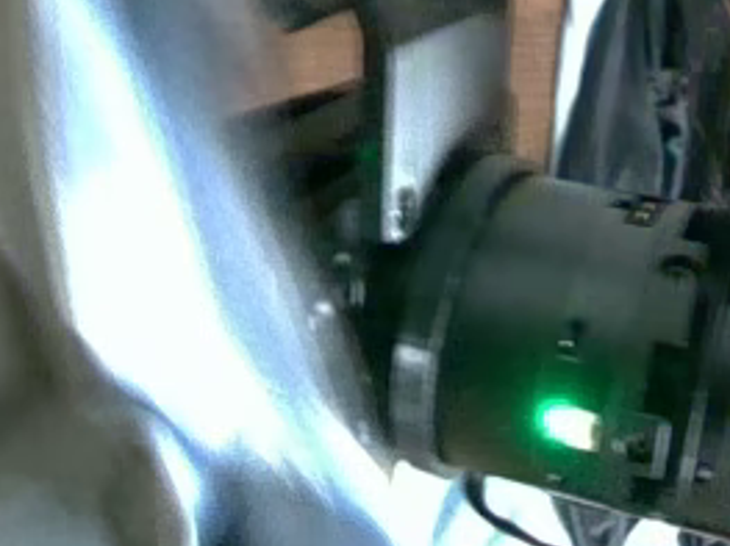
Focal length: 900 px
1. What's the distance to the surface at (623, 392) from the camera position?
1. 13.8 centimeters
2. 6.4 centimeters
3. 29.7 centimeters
1
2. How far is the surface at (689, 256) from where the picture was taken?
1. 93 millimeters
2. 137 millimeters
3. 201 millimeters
2
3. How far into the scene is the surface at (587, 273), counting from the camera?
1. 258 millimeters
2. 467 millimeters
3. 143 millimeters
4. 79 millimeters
3
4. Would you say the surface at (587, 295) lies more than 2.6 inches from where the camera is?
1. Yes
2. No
1
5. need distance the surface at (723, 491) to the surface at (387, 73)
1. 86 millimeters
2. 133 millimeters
1
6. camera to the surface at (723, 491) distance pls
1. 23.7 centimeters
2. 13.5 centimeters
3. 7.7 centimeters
2
